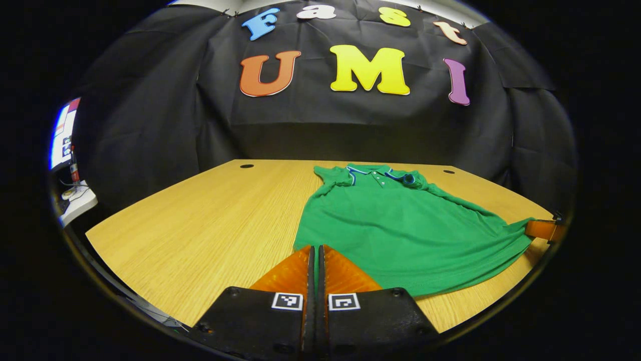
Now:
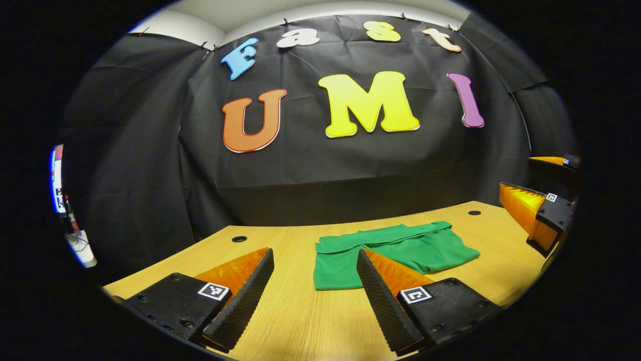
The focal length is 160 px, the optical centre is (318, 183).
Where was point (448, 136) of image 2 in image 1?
[433, 105]
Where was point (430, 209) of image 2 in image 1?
[411, 161]
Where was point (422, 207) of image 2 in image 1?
[403, 158]
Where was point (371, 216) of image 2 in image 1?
[359, 156]
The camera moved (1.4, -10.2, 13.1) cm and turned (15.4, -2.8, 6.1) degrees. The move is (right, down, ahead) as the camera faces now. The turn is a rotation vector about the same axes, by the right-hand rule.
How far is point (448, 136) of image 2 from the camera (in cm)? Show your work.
In image 1: (433, 105)
Lens distortion: too large to triangulate
Estimated depth ≈ 44.9 cm
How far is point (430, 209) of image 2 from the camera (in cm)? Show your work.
In image 1: (411, 161)
Lens distortion: too large to triangulate
Estimated depth ≈ 51.1 cm
